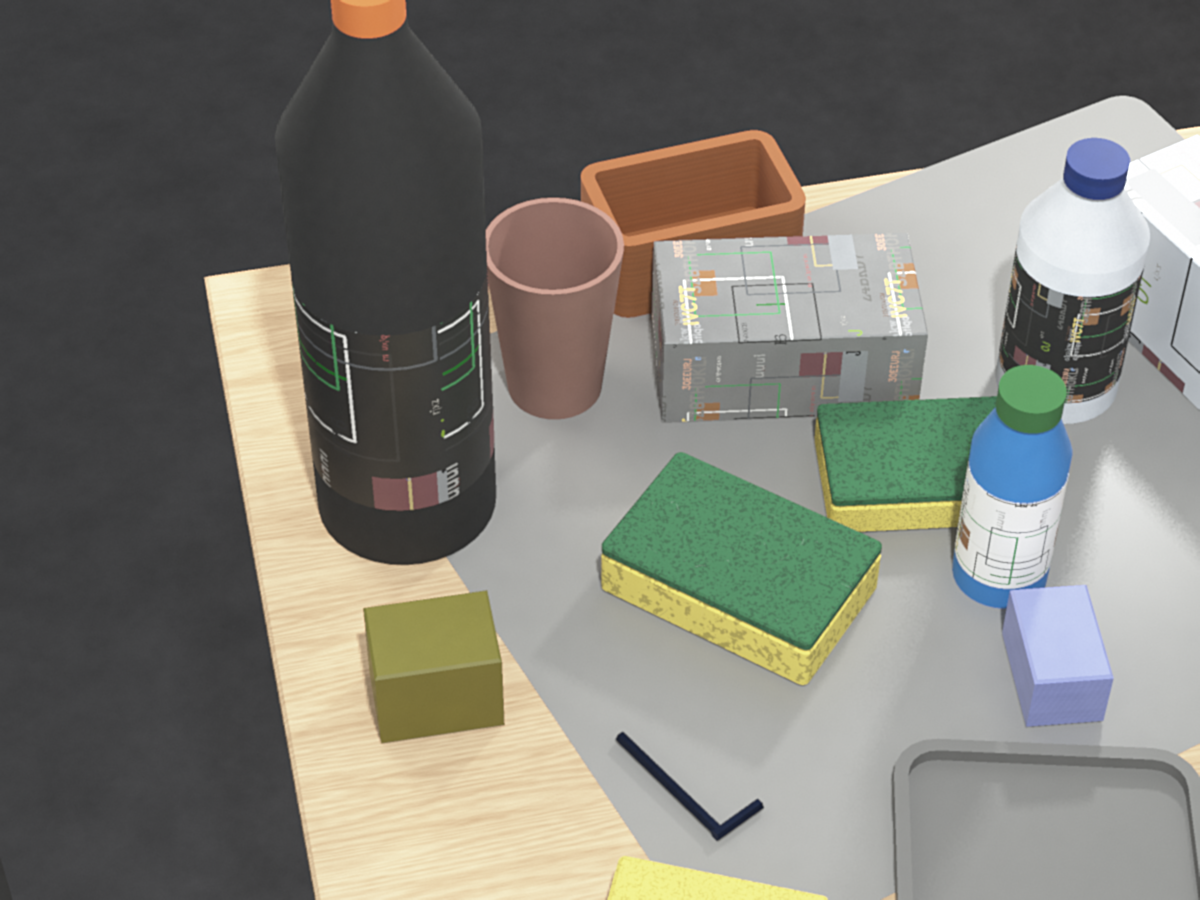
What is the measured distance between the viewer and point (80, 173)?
8.693 feet

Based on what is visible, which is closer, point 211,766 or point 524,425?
point 524,425

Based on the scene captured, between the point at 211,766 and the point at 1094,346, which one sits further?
the point at 211,766

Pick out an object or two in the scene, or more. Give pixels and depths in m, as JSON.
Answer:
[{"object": "sponge", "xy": [741, 567], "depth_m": 1.195}, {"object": "hex key", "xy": [685, 797], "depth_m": 1.140}]

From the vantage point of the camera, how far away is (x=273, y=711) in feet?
7.16

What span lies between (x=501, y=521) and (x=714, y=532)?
11.2cm

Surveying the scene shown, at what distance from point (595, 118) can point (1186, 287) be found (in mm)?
1488

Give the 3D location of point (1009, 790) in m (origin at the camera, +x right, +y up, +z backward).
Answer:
(0.182, -0.151, -1.145)

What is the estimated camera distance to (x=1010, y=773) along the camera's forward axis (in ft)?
3.78

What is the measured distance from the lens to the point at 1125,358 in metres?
1.33

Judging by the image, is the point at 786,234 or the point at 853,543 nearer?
the point at 853,543

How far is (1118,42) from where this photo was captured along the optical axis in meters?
2.80

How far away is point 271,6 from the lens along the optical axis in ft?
9.32

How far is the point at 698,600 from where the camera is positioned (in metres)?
1.19

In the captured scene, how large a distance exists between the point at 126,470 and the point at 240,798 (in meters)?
0.39

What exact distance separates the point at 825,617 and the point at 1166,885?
0.19 m

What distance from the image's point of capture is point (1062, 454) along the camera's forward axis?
1158 millimetres

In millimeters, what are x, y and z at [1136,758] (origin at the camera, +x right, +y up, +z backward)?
(239, -138, -1148)
